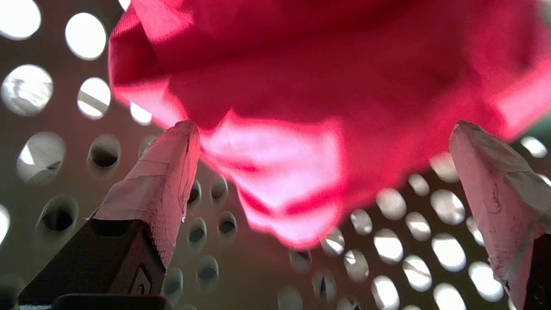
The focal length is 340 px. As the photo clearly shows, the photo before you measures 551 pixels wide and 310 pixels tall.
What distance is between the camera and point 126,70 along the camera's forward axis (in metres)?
0.17

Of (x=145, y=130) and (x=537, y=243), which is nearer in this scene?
(x=537, y=243)

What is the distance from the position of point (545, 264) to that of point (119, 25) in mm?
184

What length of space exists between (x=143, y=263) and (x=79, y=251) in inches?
0.53

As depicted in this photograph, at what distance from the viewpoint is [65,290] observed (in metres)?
0.07

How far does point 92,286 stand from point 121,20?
13.9 centimetres

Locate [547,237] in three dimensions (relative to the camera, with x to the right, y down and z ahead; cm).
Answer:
(5.7, 1.7, 6.7)

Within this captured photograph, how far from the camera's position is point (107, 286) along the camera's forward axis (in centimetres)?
6.6

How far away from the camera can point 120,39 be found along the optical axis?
0.16 meters

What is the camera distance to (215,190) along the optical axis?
21.8 centimetres

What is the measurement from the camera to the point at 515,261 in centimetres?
7.8

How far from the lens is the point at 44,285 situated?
2.58 inches

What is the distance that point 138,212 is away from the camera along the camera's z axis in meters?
0.08

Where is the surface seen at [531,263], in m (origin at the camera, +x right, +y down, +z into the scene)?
(0.058, 0.025, 0.072)
